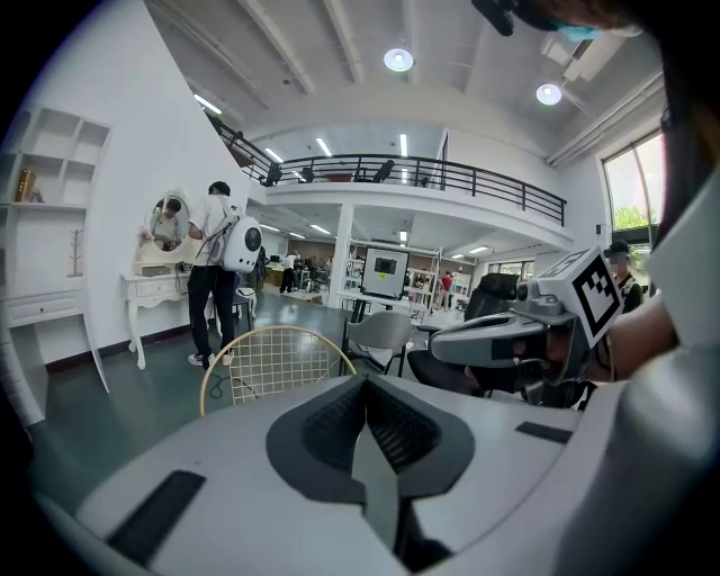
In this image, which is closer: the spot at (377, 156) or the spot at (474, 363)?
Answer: The spot at (474, 363).
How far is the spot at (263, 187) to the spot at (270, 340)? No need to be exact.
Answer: About 3.6m.
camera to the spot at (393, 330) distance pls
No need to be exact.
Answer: About 1.0m.
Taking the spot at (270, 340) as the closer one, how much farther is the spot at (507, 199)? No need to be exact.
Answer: About 0.5m.
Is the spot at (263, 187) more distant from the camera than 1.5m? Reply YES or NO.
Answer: YES.
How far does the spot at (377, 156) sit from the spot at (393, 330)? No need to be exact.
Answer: About 3.6m.
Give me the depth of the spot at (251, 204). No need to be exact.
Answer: About 3.6m.
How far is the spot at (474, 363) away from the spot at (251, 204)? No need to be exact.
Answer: About 5.0m.
